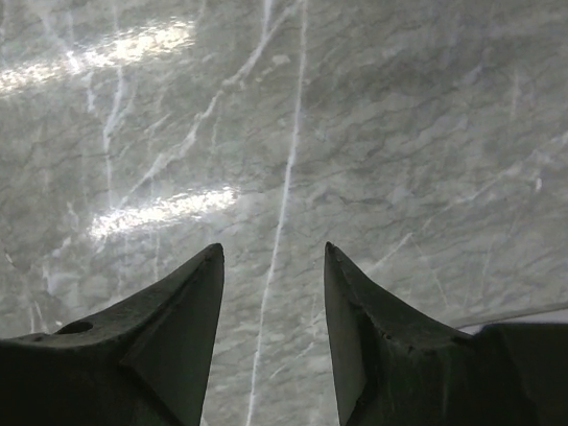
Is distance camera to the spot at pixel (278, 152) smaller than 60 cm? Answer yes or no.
yes

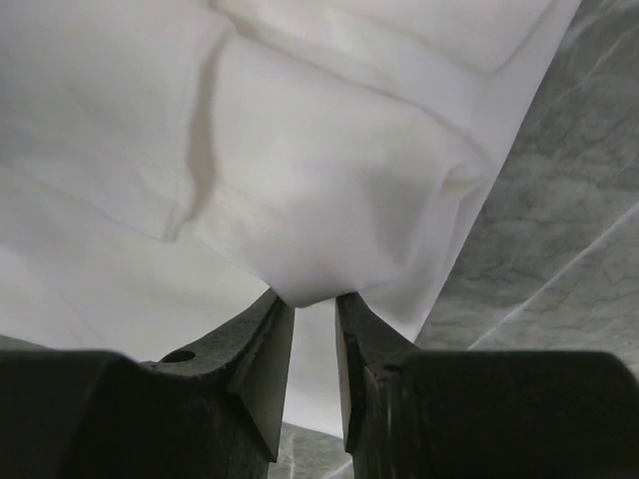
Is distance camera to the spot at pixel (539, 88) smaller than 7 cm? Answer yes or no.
no

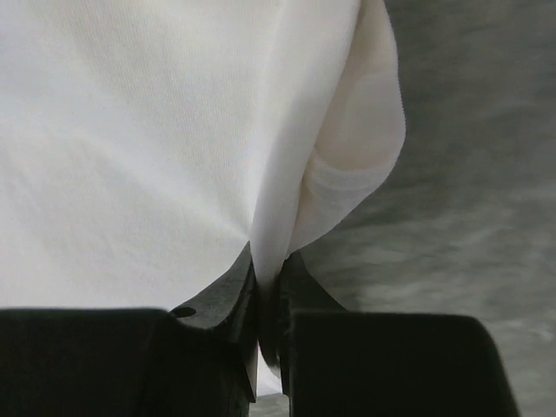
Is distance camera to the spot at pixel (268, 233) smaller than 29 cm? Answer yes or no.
yes

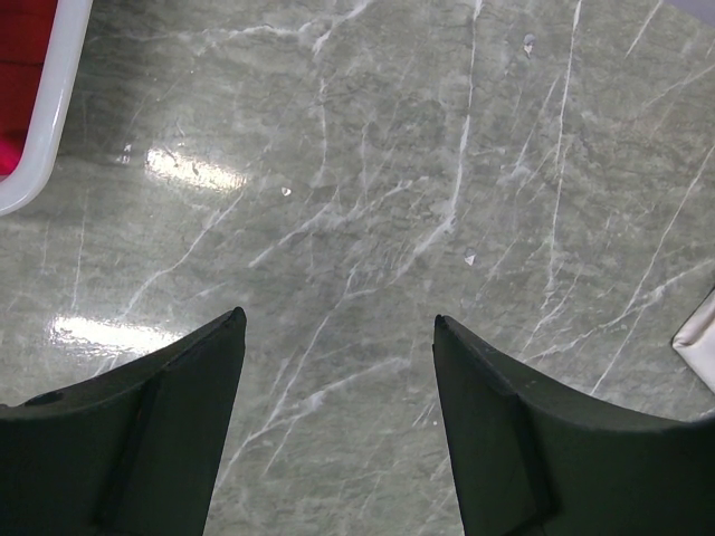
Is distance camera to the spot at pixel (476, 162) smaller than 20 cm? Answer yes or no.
no

